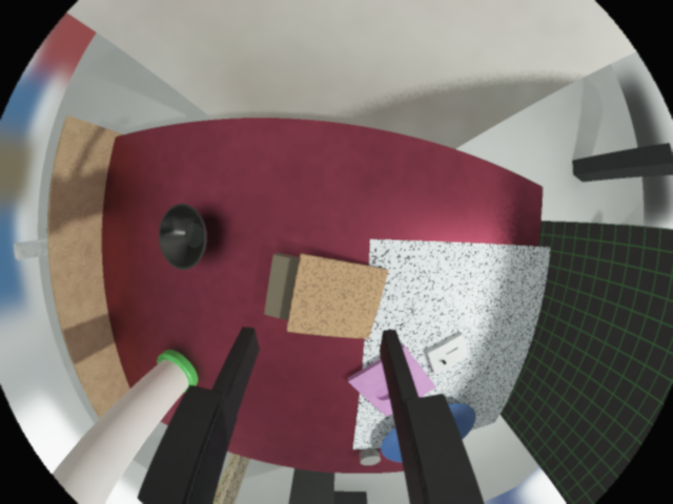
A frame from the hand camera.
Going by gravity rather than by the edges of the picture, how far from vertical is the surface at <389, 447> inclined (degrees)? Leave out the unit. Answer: 66
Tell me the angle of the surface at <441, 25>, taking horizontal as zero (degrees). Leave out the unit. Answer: 90
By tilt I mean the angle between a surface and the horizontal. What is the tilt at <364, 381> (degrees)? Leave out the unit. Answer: 0
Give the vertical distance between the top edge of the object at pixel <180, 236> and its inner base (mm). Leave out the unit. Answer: 33
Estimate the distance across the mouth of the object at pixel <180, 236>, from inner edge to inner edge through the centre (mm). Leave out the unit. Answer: 84
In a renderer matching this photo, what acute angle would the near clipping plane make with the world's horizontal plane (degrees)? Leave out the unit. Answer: 7
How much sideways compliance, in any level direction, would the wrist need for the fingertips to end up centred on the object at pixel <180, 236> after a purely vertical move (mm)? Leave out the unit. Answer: 209
